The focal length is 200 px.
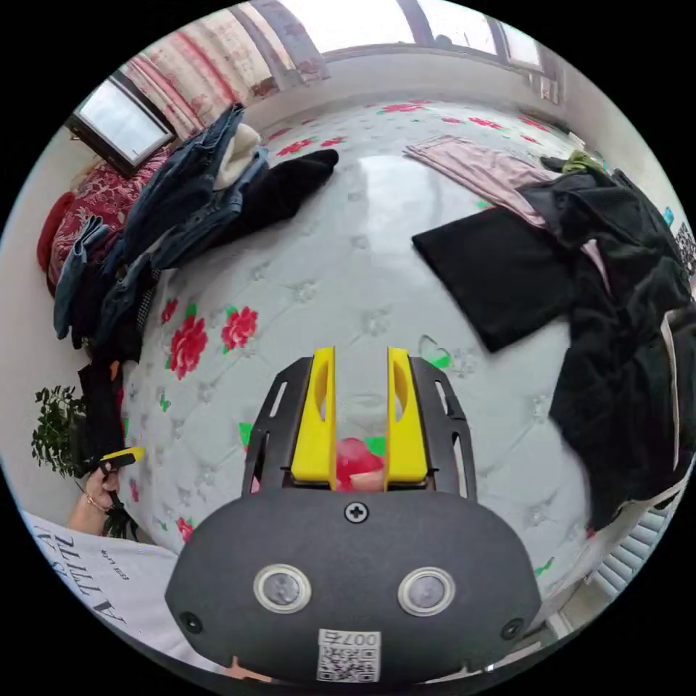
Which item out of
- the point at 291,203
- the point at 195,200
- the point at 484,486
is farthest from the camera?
the point at 291,203

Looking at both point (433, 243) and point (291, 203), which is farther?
point (291, 203)

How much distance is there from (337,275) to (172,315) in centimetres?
43.5

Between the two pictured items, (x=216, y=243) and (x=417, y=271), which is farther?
(x=216, y=243)

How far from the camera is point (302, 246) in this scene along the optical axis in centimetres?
31.2

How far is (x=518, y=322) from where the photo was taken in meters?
0.181

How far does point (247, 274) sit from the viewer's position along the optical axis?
0.333 metres

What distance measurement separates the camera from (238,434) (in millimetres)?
250

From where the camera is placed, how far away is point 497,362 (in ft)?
0.619

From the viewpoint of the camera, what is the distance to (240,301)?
317 millimetres

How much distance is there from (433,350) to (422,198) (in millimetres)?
273

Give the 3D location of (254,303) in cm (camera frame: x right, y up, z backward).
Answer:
(-15.0, 8.1, -30.5)

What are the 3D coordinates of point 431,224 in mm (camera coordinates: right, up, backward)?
(129, 195, -256)

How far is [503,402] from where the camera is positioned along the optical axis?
0.579 ft

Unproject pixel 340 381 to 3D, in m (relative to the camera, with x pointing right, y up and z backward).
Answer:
(-0.007, -0.033, -0.233)

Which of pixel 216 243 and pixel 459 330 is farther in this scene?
pixel 216 243

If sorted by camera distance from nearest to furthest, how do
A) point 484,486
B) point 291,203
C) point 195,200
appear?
point 484,486
point 195,200
point 291,203

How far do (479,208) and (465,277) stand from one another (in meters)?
0.165

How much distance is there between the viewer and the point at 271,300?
0.970 feet

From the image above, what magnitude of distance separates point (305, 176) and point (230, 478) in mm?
536

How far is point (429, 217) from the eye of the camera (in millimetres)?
261

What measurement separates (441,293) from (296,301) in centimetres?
19.8

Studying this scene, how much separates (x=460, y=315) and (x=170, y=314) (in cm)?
61.5
